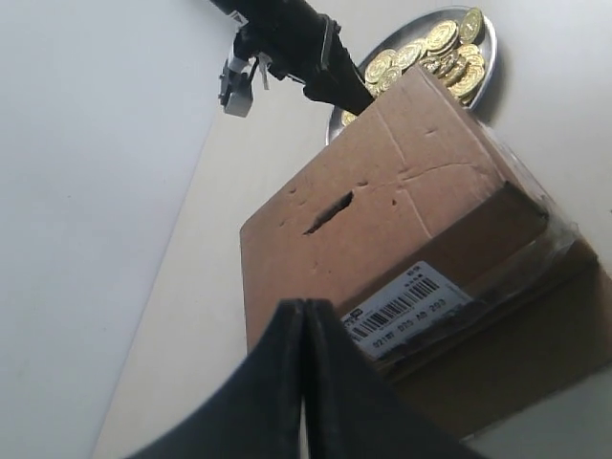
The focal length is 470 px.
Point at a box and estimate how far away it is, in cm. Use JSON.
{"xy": [413, 224], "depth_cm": 25.5}
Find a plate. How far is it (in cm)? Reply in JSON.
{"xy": [417, 28], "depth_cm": 51.5}
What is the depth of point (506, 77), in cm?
39.7
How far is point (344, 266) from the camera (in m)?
0.279
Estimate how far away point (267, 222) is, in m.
0.366
